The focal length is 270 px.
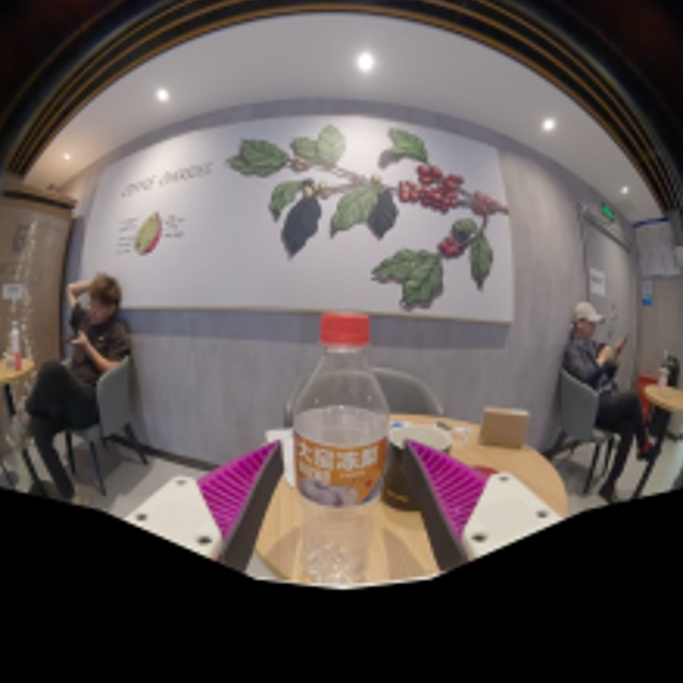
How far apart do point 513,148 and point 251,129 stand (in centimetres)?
183.5

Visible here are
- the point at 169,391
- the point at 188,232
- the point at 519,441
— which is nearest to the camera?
the point at 519,441

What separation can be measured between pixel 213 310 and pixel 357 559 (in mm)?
1429

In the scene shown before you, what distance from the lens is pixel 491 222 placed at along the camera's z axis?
1.321m

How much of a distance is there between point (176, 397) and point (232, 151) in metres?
1.531

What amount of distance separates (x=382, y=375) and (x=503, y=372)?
0.823 m

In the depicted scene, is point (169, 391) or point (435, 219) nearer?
point (435, 219)

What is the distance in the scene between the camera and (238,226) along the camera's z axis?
50.73 inches

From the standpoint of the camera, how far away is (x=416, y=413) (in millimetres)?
1110

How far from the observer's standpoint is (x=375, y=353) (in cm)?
140.9

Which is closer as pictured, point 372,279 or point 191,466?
point 372,279

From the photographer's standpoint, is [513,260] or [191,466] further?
[191,466]

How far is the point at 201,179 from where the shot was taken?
1.246 m

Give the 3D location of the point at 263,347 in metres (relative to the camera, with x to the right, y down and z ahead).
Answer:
(-0.410, 0.032, 1.397)

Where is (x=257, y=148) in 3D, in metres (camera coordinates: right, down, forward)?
(-0.495, -1.132, 1.240)

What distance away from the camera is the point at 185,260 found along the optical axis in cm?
129.6

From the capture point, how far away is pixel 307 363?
1.411m

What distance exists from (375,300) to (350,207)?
51.0 centimetres

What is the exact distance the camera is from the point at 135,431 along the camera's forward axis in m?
1.433

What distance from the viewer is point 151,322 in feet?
4.464

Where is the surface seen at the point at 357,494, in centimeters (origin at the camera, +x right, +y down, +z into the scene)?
(1.0, 9.7, 15.3)

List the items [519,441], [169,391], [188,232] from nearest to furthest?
[519,441], [188,232], [169,391]

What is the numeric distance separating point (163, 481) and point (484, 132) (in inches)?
124.82
